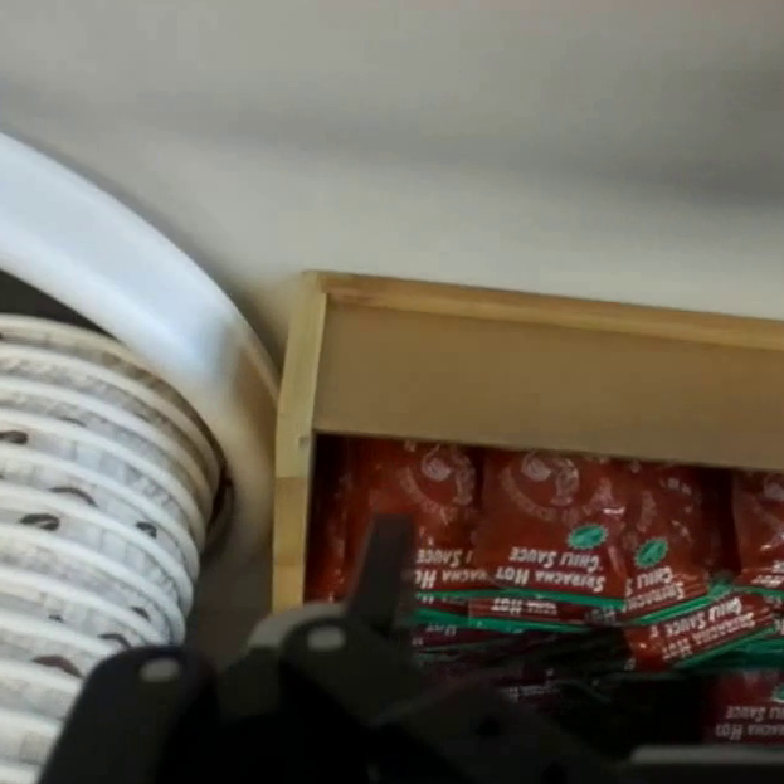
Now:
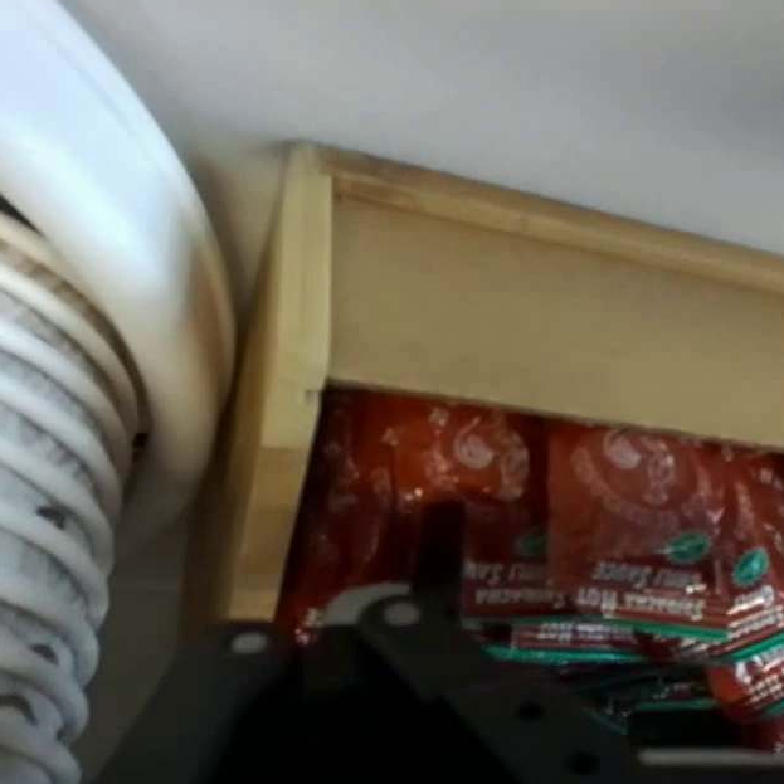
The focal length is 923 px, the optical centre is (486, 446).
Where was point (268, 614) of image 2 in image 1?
[298, 592]
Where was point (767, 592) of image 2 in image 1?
[666, 571]
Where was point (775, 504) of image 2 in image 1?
[681, 504]
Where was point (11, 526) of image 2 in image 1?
[118, 532]
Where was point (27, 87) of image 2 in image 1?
[116, 267]
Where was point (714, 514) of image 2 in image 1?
[612, 512]
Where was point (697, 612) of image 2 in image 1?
[598, 585]
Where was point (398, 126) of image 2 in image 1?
[371, 252]
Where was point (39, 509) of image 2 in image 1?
[138, 522]
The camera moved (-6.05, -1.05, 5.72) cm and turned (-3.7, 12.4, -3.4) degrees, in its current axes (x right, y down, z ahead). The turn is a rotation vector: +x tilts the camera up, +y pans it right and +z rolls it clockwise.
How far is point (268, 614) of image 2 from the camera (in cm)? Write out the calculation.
In image 1: (298, 592)
Lens distortion: small
Without the rotation = (298, 592) rotated by (3.7, -12.4, 3.4) degrees = (72, 521)
Parallax in x = 72 - 268 = -196 px
Pixels from centre = 72 - 486 = -414 px
Depth = (focal length * move right - pixels from centre * move ahead) / parallax = (923 * (-6.05) - (-414) * 5.72) / (-196) = (-5584.15 - (-2368.08)) / (-196) = -3216.07 / (-196) = 16.4 cm
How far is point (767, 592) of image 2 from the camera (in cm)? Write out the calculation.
In image 1: (666, 571)
Lens distortion: small
Without the rotation = (666, 571) rotated by (3.7, -12.4, 3.4) degrees = (458, 513)
Parallax in x = 458 - 767 = -309 px
Pixels from centre = 458 - 486 = -28 px
Depth = (focal length * move right - pixels from centre * move ahead) / parallax = (923 * (-6.05) - (-28) * 5.72) / (-309) = (-5584.15 - (-160.16)) / (-309) = -5423.99 / (-309) = 17.6 cm
